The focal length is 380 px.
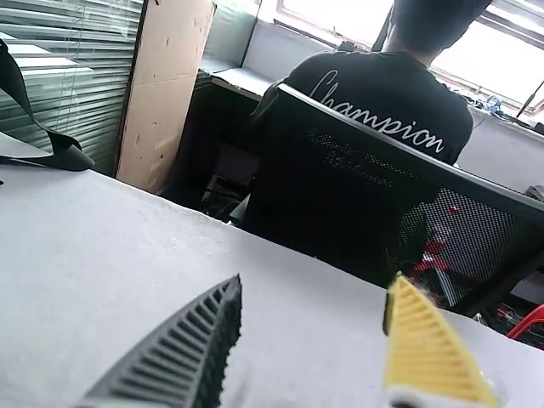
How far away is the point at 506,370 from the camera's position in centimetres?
44.9

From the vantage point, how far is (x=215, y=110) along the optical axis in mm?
1942

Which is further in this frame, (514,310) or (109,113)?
(514,310)

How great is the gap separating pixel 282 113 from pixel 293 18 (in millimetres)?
2082

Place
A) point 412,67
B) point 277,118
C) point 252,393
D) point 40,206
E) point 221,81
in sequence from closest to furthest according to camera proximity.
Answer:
point 252,393
point 40,206
point 277,118
point 412,67
point 221,81

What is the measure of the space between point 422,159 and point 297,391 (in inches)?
11.58

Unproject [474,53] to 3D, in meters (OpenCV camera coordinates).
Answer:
(1.198, -0.902, 2.289)

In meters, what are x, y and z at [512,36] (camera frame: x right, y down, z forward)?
(1.381, -0.967, 2.206)

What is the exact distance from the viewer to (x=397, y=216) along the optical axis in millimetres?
538

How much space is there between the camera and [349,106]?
80.8 cm

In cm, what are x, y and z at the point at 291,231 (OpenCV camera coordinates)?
(2.9, 4.5, 62.7)

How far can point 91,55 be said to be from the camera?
0.820m

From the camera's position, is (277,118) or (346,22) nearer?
(277,118)

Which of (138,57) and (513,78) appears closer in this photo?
(138,57)

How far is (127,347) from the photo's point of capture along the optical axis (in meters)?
0.303

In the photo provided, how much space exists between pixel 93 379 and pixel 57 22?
2.212 feet

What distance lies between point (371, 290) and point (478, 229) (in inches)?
6.74

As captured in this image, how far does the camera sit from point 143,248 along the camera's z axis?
414 mm

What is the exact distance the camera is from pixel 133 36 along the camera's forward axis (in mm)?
920

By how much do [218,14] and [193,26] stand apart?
11.99 inches

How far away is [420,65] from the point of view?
809mm

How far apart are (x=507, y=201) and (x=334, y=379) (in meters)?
0.298

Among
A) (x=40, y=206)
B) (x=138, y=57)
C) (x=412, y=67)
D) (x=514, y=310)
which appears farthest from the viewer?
(x=514, y=310)
